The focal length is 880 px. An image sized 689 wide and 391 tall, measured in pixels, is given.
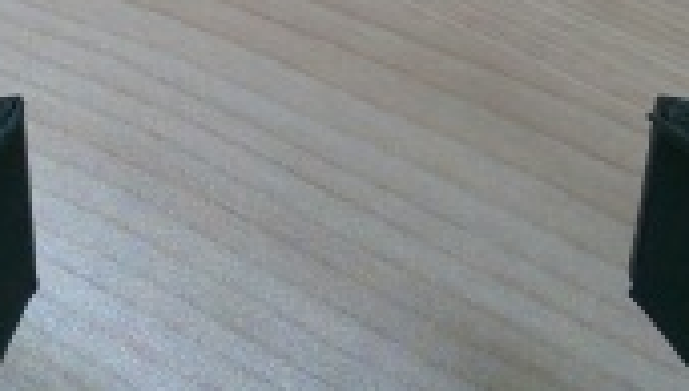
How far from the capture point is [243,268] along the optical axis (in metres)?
0.136

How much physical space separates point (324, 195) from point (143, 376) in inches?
1.58

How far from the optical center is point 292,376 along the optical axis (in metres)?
0.128

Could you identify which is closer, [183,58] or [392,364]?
[392,364]

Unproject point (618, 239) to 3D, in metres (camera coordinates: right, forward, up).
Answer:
(0.043, 0.145, -0.007)

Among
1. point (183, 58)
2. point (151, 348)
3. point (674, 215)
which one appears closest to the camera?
point (674, 215)

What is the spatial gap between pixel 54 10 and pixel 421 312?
85 mm

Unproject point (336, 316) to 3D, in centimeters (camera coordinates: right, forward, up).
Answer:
(-0.2, 13.3, -1.8)

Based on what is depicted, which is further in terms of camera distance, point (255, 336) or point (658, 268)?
point (255, 336)

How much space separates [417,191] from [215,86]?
39 mm

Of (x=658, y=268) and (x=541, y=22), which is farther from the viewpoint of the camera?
(x=541, y=22)

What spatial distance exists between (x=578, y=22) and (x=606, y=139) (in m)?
0.026

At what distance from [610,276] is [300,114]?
55 millimetres

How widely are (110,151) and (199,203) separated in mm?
18

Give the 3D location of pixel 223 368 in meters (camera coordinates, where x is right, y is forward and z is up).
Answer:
(-0.018, 0.128, -0.024)

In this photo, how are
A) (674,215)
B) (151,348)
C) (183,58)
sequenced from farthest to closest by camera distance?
(183,58) > (151,348) > (674,215)

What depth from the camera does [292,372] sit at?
0.129 m

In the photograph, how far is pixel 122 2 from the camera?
0.520ft

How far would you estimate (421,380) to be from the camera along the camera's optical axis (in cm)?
13.0

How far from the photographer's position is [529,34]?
16.4cm

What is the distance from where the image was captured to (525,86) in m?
0.158

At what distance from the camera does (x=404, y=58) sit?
0.158 m

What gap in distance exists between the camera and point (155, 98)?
0.488ft
